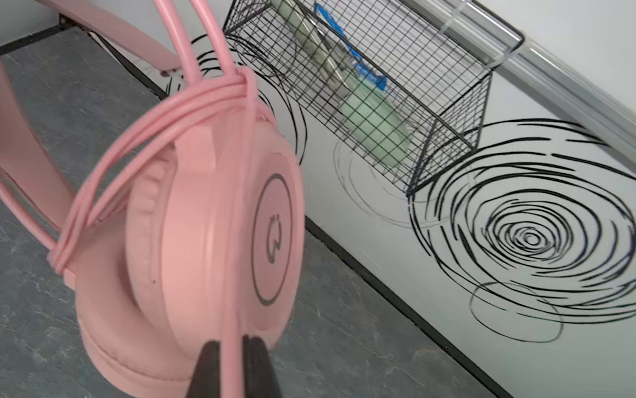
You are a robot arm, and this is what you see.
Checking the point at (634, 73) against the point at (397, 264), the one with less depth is the point at (634, 73).
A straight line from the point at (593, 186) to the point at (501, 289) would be 21.2 centimeters long.
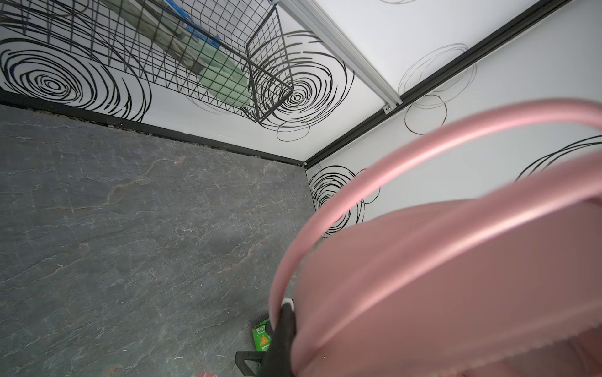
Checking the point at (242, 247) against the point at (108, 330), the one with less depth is the point at (108, 330).
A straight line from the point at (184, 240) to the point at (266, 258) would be 22.9 centimeters long.
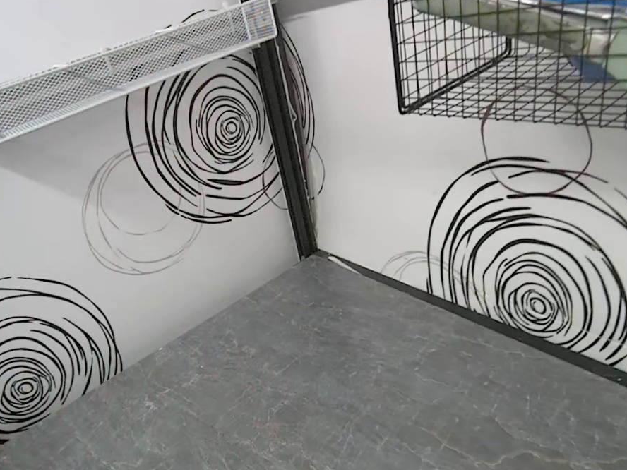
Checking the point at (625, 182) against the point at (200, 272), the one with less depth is the point at (625, 182).
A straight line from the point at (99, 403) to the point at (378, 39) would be 60.8 centimeters long.
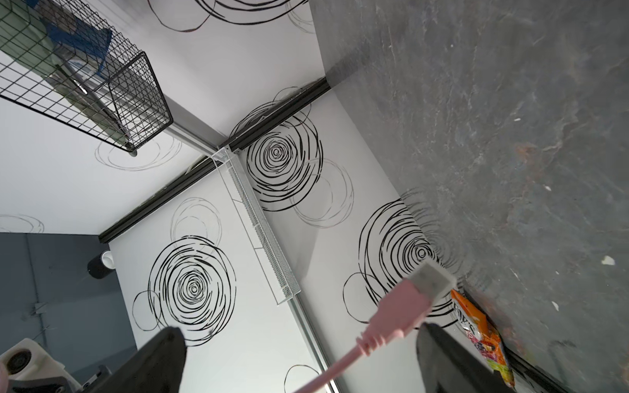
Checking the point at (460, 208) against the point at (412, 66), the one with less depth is the point at (412, 66).
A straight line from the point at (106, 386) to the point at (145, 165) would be 82.2 centimeters long.
